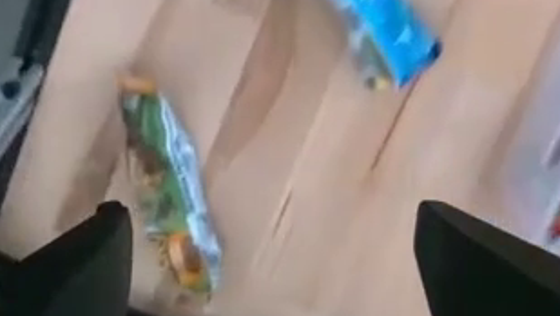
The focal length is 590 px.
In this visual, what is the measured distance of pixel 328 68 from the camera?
30.3 centimetres

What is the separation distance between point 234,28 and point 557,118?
0.169m

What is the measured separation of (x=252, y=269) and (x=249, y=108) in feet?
0.289

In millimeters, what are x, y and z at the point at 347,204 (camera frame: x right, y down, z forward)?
(34, 24, 317)

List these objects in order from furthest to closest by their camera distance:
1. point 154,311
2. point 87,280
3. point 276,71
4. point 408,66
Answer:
point 154,311, point 276,71, point 408,66, point 87,280

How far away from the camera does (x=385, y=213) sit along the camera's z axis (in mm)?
318

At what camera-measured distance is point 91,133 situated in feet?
1.017

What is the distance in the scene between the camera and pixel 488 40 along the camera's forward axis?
0.299 m

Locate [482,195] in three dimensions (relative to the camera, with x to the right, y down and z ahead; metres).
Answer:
(0.104, 0.019, 0.316)

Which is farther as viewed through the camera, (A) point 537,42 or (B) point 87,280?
(A) point 537,42

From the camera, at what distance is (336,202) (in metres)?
0.317

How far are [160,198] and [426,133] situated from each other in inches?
5.52

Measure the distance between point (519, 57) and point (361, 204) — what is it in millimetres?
107

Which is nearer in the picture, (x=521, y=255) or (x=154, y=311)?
(x=521, y=255)

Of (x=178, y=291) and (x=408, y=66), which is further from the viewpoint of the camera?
(x=178, y=291)

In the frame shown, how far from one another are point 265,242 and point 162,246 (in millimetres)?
55

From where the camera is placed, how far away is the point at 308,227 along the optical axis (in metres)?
0.320

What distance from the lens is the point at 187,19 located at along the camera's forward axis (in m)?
0.298

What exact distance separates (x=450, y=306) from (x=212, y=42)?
0.227 m

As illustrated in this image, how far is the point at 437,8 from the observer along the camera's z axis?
29.6 cm

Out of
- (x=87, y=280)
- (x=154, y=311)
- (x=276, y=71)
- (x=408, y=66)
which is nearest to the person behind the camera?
(x=87, y=280)

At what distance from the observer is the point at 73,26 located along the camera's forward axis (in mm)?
299

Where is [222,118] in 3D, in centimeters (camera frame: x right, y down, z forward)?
(-3.1, -2.1, 30.8)
